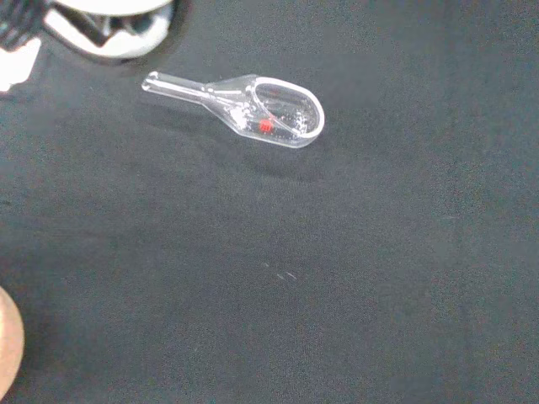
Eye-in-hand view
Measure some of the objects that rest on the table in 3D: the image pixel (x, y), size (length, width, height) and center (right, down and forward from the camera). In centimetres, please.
clear glass scoop: [272, 110]; [10.8, 2.9, 2.5]; [-2.1, -5.8, 30.4] cm

